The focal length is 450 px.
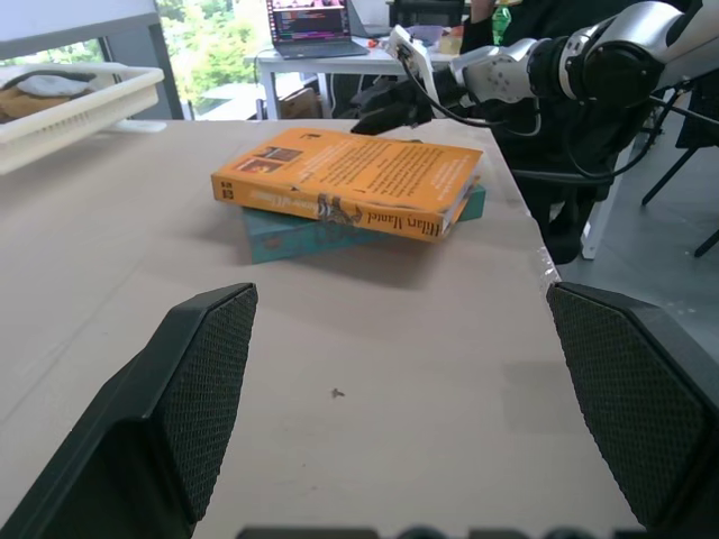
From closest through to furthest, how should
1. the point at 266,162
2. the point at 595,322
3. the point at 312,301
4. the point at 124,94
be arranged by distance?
the point at 595,322 < the point at 312,301 < the point at 266,162 < the point at 124,94

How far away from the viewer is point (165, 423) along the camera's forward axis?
61mm

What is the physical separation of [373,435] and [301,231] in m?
0.193

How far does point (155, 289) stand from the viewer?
35.6cm

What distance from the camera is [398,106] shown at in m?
0.512

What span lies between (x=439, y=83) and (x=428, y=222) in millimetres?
230

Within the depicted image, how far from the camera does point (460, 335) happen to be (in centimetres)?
31.0

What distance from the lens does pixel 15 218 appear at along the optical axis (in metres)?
0.460

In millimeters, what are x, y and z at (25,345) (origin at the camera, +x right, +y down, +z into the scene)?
(-236, 52, 308)

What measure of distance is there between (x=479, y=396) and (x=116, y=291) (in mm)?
289

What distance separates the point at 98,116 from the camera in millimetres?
548

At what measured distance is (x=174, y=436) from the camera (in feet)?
0.207

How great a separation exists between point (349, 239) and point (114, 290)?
0.659ft

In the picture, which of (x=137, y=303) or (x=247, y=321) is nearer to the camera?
(x=247, y=321)

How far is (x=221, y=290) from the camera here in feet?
0.303

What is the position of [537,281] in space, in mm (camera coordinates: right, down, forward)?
(145, 8, 361)

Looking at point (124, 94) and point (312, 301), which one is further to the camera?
point (124, 94)

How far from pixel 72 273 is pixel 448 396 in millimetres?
328

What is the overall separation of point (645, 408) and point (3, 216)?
1.923ft

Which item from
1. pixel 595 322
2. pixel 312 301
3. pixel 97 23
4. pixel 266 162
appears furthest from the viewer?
pixel 97 23

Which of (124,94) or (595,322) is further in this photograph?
(124,94)

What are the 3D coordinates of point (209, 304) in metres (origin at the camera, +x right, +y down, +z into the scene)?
(-0.027, 0.006, 0.080)

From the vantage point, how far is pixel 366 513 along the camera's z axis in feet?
0.702
